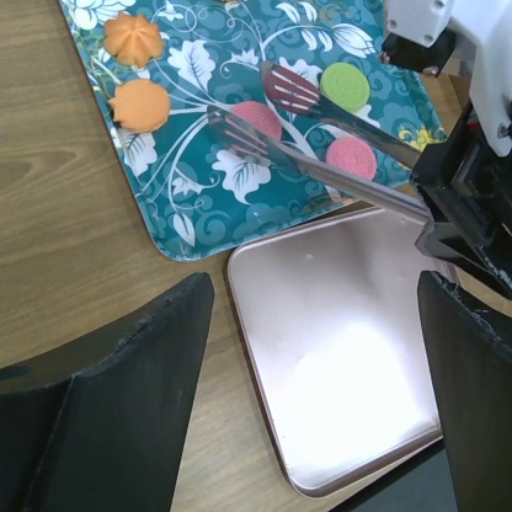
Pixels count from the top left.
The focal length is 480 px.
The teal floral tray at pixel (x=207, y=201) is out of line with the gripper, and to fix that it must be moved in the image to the right.
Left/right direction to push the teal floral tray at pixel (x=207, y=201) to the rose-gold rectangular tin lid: right.
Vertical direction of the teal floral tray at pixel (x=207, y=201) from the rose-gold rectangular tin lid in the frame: up
